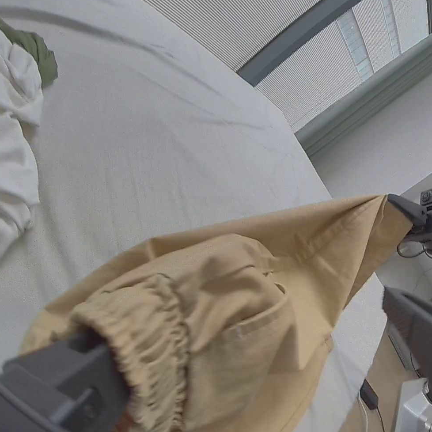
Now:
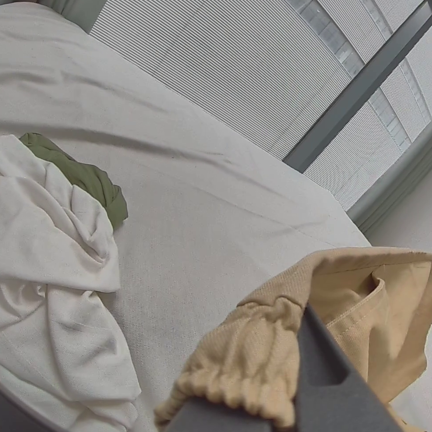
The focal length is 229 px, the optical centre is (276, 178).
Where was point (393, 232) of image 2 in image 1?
[339, 159]
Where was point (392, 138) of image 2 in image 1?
[355, 65]
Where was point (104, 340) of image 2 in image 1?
[14, 149]
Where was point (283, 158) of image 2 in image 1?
[237, 68]
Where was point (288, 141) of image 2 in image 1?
[246, 51]
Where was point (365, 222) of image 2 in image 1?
[313, 145]
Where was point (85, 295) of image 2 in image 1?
[7, 113]
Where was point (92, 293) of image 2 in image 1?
[13, 115]
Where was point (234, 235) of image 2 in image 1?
[160, 111]
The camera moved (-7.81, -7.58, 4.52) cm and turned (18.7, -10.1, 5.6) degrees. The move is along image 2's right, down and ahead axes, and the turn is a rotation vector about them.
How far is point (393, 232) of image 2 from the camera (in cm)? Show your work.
Same point in image 1: (339, 159)
Lens distortion: too large to triangulate
Estimated depth: about 191.9 cm
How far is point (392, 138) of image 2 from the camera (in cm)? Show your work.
Same point in image 1: (355, 65)
Lens distortion: too large to triangulate
Estimated depth: about 168.0 cm
